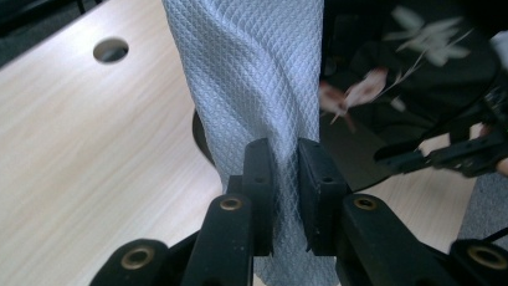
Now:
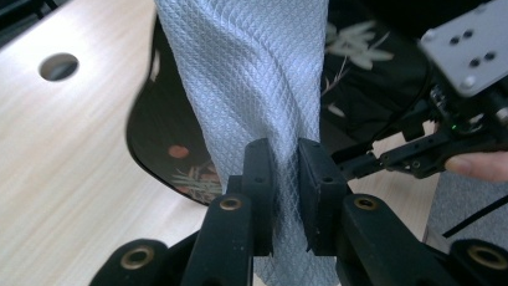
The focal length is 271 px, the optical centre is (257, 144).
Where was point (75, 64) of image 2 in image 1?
[126, 47]
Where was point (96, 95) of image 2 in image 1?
[143, 79]
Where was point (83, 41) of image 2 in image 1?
[133, 28]
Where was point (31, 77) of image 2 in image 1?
[85, 58]
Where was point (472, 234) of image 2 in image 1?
hidden
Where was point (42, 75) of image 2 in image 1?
[96, 56]
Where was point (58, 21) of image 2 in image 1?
[111, 8]
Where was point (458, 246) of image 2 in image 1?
on the gripper
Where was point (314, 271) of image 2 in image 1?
moved
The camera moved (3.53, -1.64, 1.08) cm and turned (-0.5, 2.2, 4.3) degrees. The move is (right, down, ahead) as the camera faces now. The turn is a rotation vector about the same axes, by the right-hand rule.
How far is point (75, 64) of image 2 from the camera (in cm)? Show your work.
In image 1: (126, 47)
Lens distortion: small
Without the rotation = (126, 47) rotated by (0.5, -2.2, -4.3) degrees = (105, 53)
Shift in x = 105 - 75 = 30 px
Pixels from centre = 105 - 257 = -152 px
Depth = (focal length · move right - pixels from centre · move ahead) / shift = (271 · 3.53 - (-152) · 1.08) / 30 = (956.63 - (-164.16)) / 30 = 1120.79 / 30 = 37.4 cm
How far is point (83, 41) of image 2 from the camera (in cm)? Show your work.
In image 1: (133, 28)
Lens distortion: small
Without the rotation = (133, 28) rotated by (0.5, -2.2, -4.3) degrees = (111, 33)
Shift in x = 111 - 83 = 28 px
Pixels from centre = 111 - 257 = -146 px
Depth = (focal length · move right - pixels from centre · move ahead) / shift = (271 · 3.53 - (-146) · 1.08) / 28 = (956.63 - (-157.68)) / 28 = 1114.31 / 28 = 39.8 cm
